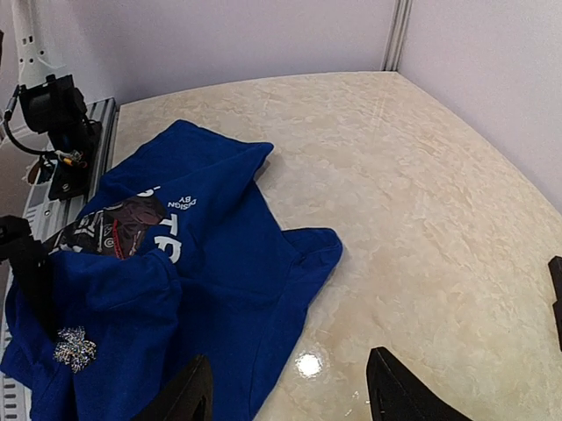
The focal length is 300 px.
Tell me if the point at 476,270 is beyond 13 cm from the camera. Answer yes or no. Yes.
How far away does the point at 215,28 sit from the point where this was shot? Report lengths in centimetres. 54.3 cm.
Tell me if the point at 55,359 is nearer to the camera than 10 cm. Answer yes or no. No.
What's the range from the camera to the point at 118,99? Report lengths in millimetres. 567 mm.
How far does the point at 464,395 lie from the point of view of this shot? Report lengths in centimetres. 21.2 cm.
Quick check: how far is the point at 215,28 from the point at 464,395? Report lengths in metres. 0.726 m.
